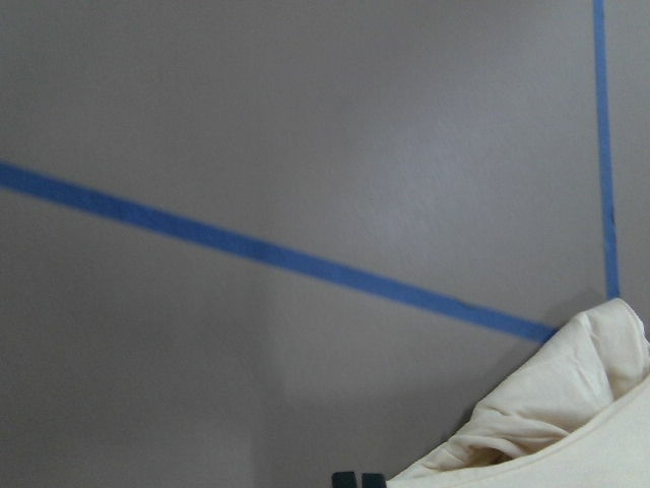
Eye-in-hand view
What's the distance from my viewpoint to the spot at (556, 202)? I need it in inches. 10.9 in
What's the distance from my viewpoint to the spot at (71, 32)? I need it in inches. 8.4 in
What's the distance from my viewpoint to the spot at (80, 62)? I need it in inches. 8.3 in
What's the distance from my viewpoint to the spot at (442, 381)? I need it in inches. 8.8 in
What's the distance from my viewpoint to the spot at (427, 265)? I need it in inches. 9.3 in
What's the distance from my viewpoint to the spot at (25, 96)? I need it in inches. 7.8 in
